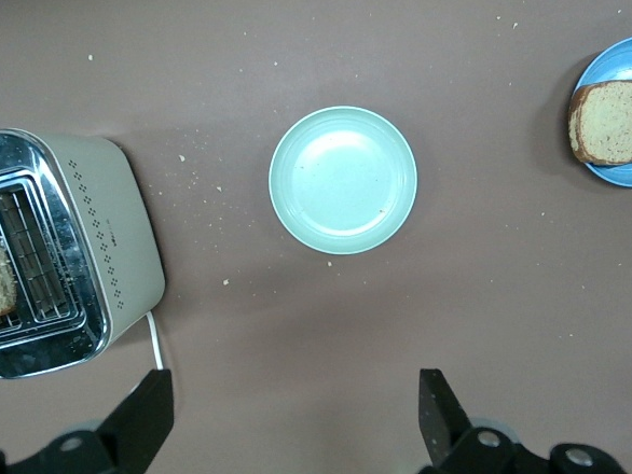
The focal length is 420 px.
[request] For someone being photographed and looking back at this camera, is the toaster on their right or left?
[reply] Right.
[request] In the camera's view, would moving the gripper a little to the right bring it sideways nearer to the toaster?
[reply] No.
